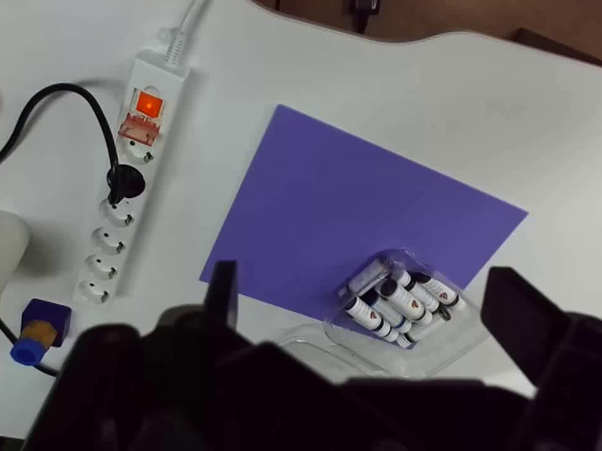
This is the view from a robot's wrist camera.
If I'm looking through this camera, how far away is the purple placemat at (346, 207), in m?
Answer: That's 0.546 m.
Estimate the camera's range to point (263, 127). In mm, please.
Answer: Maybe 489 mm.
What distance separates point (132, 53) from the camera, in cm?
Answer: The depth is 44.1 cm.
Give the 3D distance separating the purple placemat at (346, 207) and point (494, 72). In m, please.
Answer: Somewhere around 0.206 m.
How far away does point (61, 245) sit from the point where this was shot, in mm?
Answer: The depth is 562 mm.
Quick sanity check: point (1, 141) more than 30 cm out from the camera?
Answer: Yes
